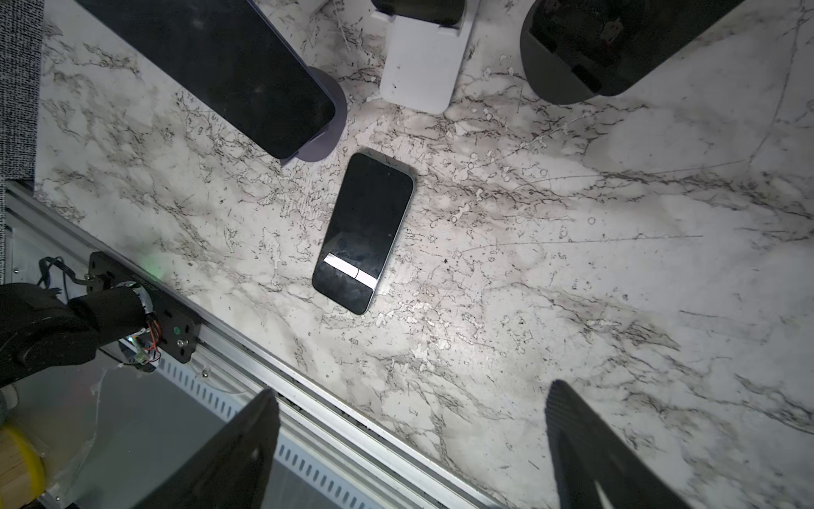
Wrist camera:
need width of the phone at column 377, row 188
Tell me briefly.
About 7.0 cm.
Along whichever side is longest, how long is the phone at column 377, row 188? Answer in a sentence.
It's 14.3 cm long.
